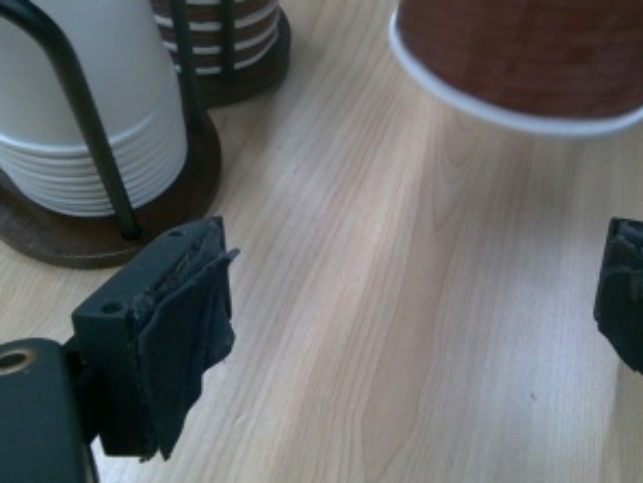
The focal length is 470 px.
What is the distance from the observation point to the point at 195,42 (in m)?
0.236

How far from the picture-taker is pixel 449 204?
256 millimetres

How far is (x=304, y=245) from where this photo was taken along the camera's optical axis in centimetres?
23.2

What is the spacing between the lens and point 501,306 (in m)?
0.230

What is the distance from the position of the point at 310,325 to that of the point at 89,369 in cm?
15.0

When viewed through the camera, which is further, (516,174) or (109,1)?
(516,174)

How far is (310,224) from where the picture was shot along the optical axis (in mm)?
238

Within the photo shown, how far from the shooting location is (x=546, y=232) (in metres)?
0.255

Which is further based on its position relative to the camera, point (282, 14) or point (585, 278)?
point (282, 14)

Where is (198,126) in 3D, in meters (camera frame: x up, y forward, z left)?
(0.056, 0.236, 0.060)

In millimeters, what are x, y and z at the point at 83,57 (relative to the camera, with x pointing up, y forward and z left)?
(57, 151, 73)

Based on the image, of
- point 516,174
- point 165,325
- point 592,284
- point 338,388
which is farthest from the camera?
point 516,174

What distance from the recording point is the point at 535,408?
208 millimetres

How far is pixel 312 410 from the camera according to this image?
196 mm

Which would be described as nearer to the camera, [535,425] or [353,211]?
[535,425]

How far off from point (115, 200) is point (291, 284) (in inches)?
3.22

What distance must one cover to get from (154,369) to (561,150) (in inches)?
11.47

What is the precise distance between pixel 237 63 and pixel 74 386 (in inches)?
8.75

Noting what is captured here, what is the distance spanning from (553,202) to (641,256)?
207 mm

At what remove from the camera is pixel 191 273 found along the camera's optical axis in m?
0.085

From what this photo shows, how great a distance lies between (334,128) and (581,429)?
0.199 m

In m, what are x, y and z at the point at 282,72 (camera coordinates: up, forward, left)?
(0.100, 0.281, 0.023)

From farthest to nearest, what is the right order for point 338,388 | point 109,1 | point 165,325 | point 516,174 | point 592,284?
point 516,174 > point 592,284 > point 338,388 > point 109,1 > point 165,325
